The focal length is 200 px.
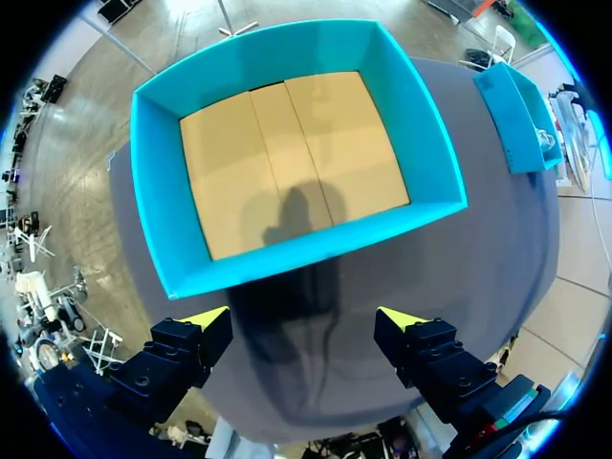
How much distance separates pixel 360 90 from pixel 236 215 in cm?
31.5

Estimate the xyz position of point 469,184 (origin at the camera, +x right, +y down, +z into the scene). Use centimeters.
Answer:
(36.2, -10.9, 32.3)

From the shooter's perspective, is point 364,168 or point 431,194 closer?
point 431,194

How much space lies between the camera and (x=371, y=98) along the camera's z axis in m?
0.295

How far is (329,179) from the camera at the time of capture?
311 mm

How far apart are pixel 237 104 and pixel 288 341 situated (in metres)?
0.444

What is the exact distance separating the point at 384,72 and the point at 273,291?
0.405 m

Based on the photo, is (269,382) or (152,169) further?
(269,382)

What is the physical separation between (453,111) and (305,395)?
2.455 feet

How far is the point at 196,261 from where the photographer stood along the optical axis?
0.268 metres

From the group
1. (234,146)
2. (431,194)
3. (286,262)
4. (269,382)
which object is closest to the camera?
(286,262)

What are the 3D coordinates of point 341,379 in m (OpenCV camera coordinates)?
(0.083, 0.325, 0.362)

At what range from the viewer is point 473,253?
0.340 m

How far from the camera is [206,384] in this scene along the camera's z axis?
0.353 meters

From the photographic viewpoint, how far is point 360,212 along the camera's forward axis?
0.318 metres

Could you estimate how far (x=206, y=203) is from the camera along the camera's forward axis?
0.309 metres

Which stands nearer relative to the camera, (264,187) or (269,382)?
(264,187)

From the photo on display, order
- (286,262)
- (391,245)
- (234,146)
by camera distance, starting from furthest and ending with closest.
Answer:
(391,245), (234,146), (286,262)

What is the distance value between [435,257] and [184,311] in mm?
510

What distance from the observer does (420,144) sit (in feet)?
0.758

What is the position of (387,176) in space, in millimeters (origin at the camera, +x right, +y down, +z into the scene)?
(141, -97, 313)

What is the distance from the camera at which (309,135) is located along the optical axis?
0.302 metres

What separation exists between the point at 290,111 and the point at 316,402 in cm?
62.8
